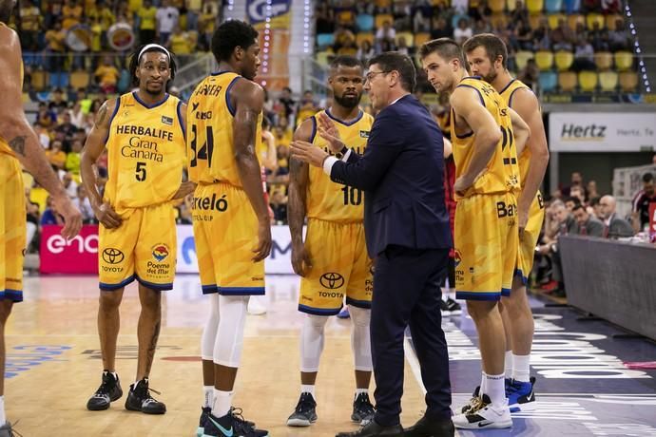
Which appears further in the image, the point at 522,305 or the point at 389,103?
the point at 522,305

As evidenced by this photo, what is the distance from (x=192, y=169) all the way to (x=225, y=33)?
0.79 meters

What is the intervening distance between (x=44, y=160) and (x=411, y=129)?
72.7 inches

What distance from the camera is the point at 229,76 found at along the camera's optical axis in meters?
5.45

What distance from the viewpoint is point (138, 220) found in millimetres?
6434

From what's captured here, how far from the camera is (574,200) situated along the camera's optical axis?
15.1 m

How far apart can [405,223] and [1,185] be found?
202cm

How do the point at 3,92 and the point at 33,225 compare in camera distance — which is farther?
the point at 33,225

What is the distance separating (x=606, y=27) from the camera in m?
25.0

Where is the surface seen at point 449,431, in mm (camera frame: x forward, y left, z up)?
(5270, -649, -1142)

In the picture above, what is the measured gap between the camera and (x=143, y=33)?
985 inches

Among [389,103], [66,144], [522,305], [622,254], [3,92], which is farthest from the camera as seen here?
[66,144]

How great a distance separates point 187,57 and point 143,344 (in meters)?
15.1

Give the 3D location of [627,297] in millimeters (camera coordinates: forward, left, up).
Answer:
(9719, -2961, -784)

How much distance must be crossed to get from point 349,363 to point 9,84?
4.22 metres

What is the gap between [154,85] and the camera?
646 cm

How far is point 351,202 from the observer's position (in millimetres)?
6031

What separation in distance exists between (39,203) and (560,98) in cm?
1155

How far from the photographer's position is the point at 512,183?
5891 millimetres

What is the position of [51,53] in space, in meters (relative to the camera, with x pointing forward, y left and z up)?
(22.47, 6.30, 3.76)

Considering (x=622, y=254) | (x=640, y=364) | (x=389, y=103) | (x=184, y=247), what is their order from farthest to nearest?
(x=184, y=247)
(x=622, y=254)
(x=640, y=364)
(x=389, y=103)

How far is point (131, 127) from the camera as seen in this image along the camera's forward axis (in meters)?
6.45

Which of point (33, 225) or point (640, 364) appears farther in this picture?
point (33, 225)
